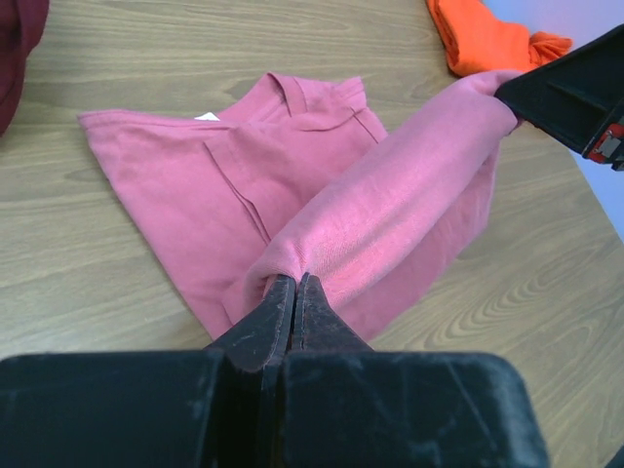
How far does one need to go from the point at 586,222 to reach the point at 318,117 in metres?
0.438

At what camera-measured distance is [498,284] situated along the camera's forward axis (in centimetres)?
41.8

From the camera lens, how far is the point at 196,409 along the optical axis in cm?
3.4

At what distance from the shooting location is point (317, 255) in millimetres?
147

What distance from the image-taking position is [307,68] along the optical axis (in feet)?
1.344

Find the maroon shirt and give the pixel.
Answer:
(16, 45)

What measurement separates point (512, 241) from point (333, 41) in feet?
1.049

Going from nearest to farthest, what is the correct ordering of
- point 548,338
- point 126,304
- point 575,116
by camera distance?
point 575,116, point 126,304, point 548,338

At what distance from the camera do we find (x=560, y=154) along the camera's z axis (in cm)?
59.3

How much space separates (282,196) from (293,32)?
215mm

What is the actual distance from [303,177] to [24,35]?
20.7 centimetres

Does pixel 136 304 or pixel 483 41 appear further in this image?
pixel 483 41

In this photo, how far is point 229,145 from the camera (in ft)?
1.059

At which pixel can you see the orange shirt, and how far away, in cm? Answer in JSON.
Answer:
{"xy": [487, 39], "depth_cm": 56.2}

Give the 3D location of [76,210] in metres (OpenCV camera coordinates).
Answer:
(-0.162, -0.020, 0.257)

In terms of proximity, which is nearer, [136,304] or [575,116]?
[575,116]

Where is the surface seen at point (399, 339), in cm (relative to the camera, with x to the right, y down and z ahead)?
(7.4, 8.8, 33.3)

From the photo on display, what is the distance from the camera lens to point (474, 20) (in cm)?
56.2

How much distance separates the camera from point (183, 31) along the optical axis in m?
0.354
